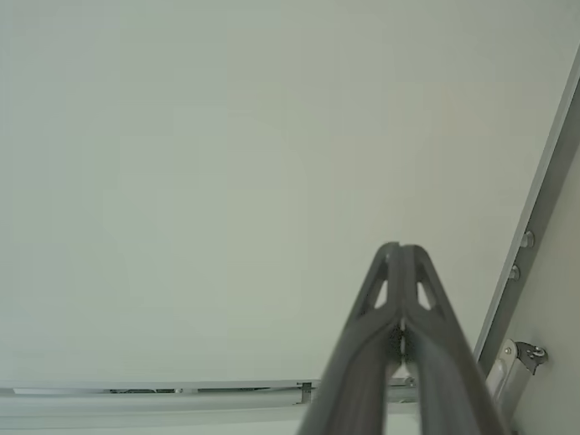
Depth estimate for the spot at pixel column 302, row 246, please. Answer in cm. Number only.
79.5
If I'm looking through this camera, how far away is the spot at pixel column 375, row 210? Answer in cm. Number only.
74.7
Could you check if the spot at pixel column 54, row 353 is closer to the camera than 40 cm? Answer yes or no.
No.
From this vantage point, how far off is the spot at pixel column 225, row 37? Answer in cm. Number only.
62.9
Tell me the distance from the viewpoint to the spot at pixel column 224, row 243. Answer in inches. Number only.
31.6
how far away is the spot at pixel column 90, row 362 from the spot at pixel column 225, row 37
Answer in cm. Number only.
74.0
